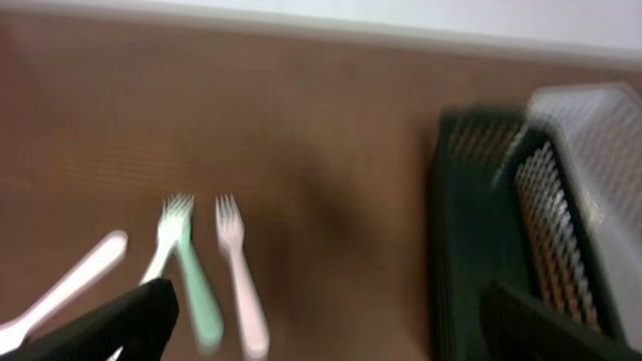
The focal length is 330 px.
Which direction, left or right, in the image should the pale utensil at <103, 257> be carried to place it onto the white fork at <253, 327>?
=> right
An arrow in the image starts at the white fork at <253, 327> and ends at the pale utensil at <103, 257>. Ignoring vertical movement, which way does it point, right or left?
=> left
